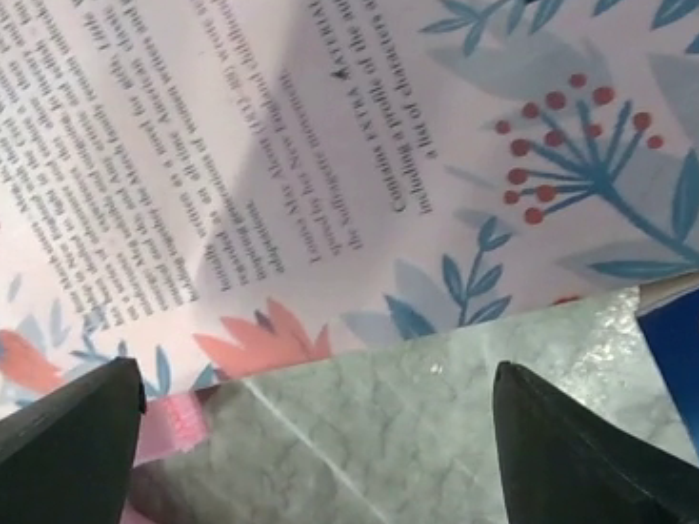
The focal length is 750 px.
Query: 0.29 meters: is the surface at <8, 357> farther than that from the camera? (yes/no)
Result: no
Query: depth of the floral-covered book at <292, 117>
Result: ~14.2 centimeters
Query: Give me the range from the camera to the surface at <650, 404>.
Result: ~17.3 centimeters
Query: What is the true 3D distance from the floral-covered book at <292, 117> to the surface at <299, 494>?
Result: ~12.7 centimeters
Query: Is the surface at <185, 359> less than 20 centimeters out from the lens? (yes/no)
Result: yes
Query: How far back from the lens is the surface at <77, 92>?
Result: ~15.8 centimeters
